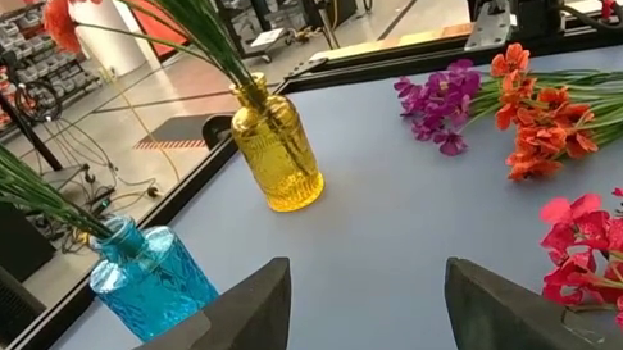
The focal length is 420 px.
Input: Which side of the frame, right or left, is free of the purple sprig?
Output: left
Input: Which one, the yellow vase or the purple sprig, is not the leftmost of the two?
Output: the purple sprig
